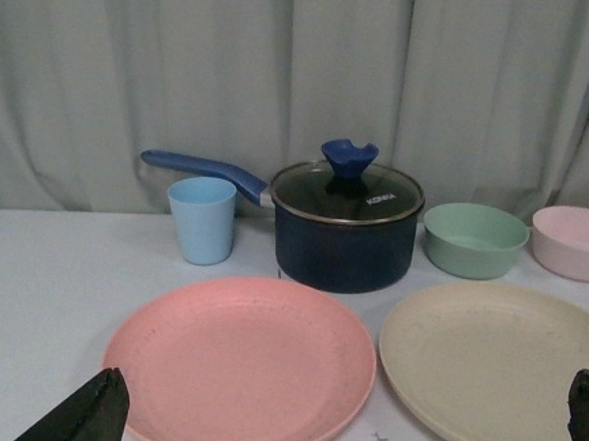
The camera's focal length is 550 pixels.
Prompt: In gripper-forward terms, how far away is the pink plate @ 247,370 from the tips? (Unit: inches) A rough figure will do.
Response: About 11 inches, forward only.

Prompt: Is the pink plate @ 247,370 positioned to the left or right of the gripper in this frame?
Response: My answer: left.

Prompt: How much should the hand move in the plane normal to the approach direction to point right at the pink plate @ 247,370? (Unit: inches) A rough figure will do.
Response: Go 2 inches left and 10 inches down.

